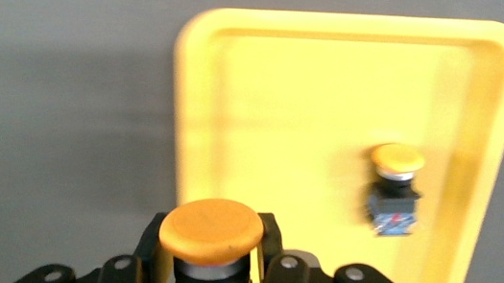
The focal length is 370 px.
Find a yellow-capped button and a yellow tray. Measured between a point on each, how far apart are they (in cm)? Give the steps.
Yellow-capped button: pixel (210, 234), depth ≈ 13.2 cm
Yellow tray: pixel (305, 106), depth ≈ 32.4 cm
Difference in the image plane ≈ 8.6 cm
Depth difference = 32.4 − 13.2 = 19.2 cm
Distance = √(difference in the image plane² + depth difference²) = √(8.6² + 19.2²) = 21.0 cm
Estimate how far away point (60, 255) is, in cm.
39.1
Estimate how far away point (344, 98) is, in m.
0.32
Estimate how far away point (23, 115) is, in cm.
34.0
